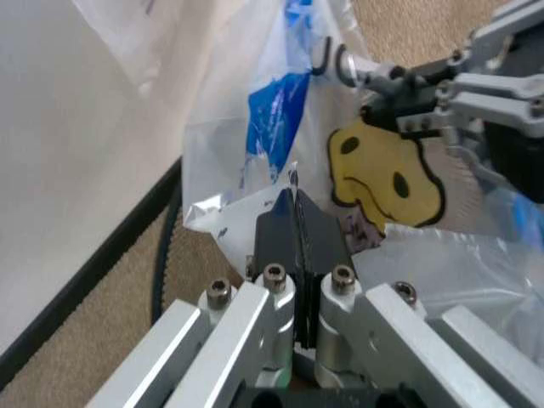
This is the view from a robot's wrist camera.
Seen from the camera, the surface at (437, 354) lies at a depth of 6.1 cm.
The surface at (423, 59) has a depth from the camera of 50.1 cm.
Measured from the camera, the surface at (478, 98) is 13.0 cm away.
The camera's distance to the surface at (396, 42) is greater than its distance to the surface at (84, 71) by 20.1 cm.
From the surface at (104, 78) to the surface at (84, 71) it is 2.2 cm.
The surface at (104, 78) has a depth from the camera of 33.6 cm.
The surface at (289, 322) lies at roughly 9.2 cm from the camera.
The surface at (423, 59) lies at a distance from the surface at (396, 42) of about 5.5 cm.
